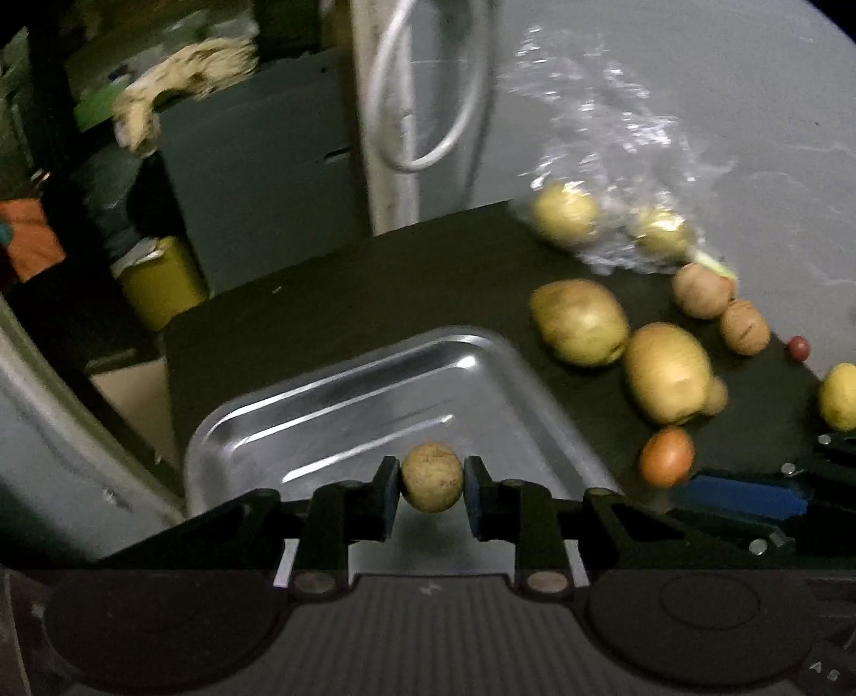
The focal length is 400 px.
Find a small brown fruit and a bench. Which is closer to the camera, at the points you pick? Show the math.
Small brown fruit: at (432, 477), depth ≈ 14.2 cm
Bench: at (375, 289), depth ≈ 30.7 cm
Compare the depths: 14.2 < 30.7
Closer to the camera: small brown fruit
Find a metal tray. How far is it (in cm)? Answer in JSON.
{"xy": [343, 396], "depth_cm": 23.4}
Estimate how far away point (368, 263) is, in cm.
33.1
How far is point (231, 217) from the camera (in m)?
0.848
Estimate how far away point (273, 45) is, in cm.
85.0
